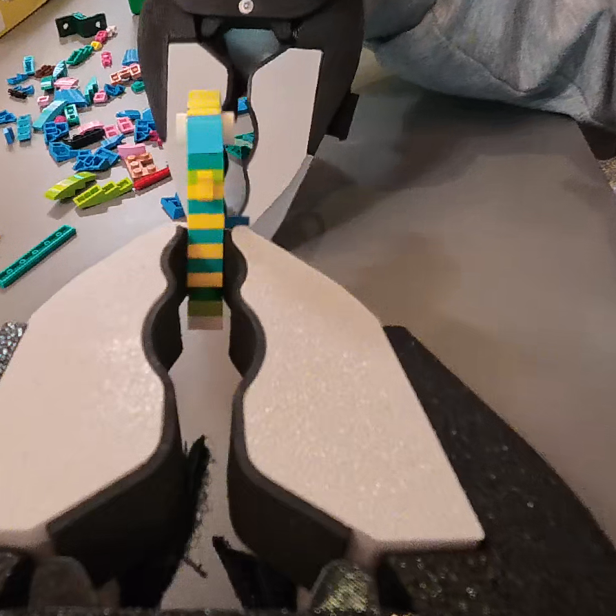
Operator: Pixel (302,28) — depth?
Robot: approximately 21.7 centimeters
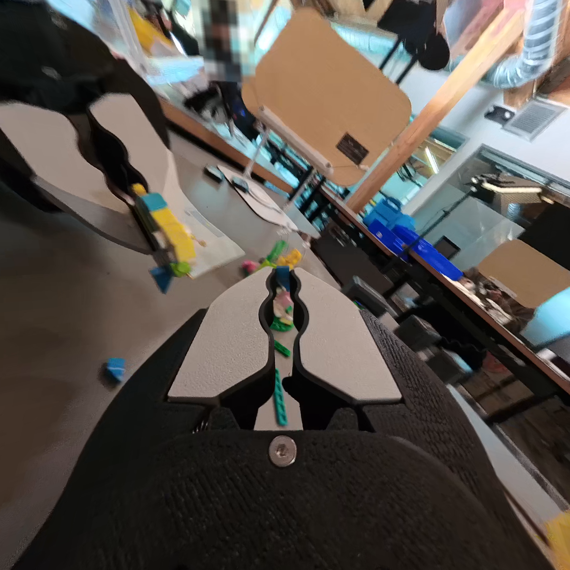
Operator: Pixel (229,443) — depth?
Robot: approximately 5.1 centimeters
